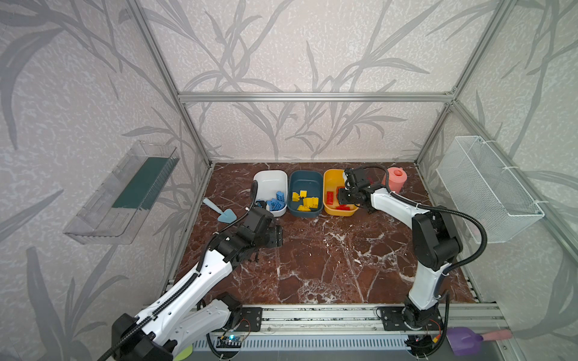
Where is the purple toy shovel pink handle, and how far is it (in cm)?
(464, 341), 70.2 cm
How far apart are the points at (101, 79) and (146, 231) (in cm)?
50.7
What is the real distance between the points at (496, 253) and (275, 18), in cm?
113.2
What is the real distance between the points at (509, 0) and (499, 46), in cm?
12.5
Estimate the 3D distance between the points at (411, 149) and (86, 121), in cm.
132.5
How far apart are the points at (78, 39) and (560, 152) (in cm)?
128.6
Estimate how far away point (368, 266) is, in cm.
86.4
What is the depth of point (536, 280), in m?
0.648
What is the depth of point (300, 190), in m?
1.068
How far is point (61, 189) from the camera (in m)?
0.522
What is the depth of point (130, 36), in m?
0.728
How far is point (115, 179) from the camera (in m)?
0.670
